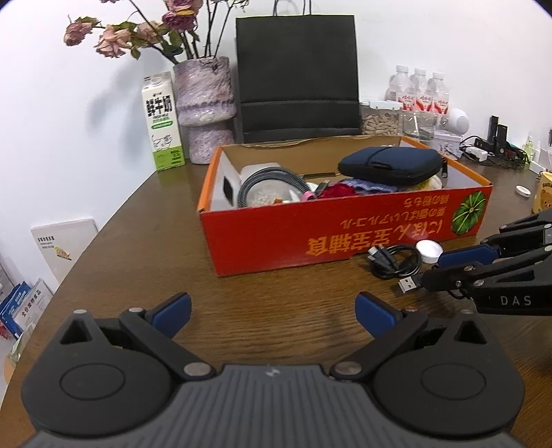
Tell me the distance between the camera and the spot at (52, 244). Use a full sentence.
From the viewpoint of this photo, the spot at (52, 244) is 79 centimetres away.
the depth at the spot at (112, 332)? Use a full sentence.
The estimated depth of the spot at (112, 332) from the camera is 8 centimetres.
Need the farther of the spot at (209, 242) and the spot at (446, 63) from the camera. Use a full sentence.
Of the spot at (209, 242) and the spot at (446, 63), the more distant from the viewpoint is the spot at (446, 63).
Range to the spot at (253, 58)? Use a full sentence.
In camera coordinates, the spot at (253, 58) has a depth of 44 centimetres.
